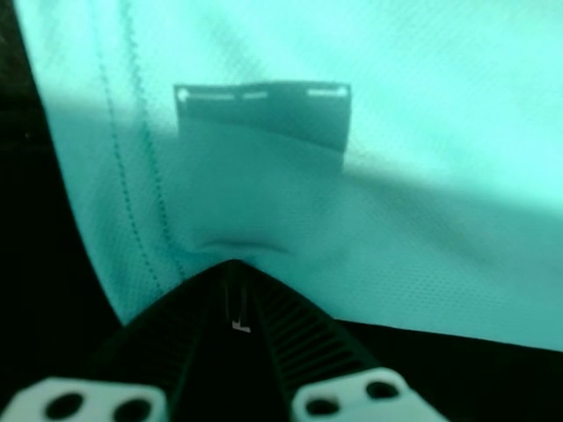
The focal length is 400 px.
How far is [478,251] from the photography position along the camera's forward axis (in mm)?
127

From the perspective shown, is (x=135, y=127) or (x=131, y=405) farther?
(x=135, y=127)

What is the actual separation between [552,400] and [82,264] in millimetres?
182

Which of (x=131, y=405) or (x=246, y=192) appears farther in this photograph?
(x=246, y=192)

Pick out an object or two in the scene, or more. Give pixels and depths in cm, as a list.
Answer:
- dark label (264, 111): 10.7 cm
- cloth (396, 175): 11.5 cm

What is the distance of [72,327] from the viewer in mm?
130

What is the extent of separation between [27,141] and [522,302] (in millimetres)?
160

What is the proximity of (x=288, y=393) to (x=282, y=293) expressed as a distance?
0.033 m

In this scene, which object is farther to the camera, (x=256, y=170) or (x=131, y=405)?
(x=256, y=170)

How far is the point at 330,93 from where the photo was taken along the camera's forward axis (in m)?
0.106

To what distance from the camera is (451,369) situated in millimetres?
148

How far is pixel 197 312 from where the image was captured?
0.325 ft

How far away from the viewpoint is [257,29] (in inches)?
3.93

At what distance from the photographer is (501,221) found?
0.404ft

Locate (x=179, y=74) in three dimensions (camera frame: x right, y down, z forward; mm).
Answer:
(-26, -35, 102)

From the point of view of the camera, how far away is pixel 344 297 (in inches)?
5.12

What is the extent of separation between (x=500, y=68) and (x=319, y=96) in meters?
0.050

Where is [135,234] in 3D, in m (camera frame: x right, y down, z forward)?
(-0.042, 0.007, 0.116)
